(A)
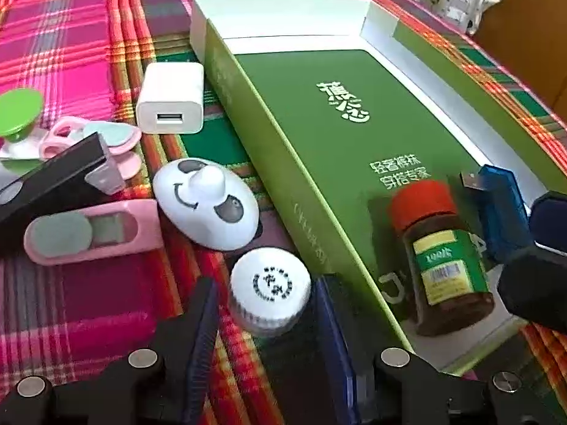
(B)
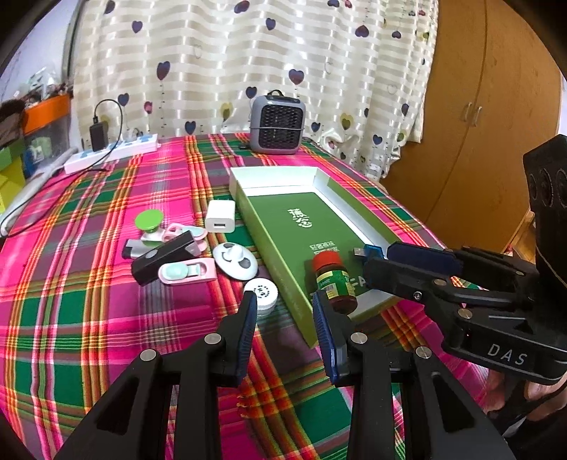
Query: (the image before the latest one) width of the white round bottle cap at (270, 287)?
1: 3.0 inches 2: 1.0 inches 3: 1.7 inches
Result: 2: 1.0 inches
